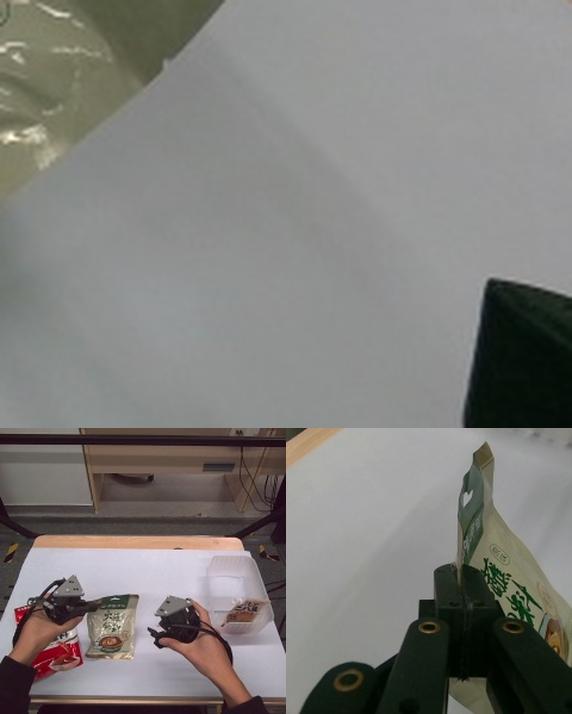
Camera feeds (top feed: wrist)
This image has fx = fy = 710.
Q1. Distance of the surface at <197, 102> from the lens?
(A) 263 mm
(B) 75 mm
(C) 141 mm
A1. (A) 263 mm

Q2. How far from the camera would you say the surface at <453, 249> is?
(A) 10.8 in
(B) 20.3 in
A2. (A) 10.8 in

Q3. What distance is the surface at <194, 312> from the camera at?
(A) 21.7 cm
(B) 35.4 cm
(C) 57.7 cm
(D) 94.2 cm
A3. (A) 21.7 cm

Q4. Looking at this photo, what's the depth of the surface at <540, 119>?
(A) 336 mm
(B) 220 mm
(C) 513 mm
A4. (A) 336 mm

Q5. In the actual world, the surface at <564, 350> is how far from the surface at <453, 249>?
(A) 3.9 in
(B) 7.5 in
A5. (B) 7.5 in

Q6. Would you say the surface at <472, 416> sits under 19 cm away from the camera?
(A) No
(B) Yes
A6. (B) Yes

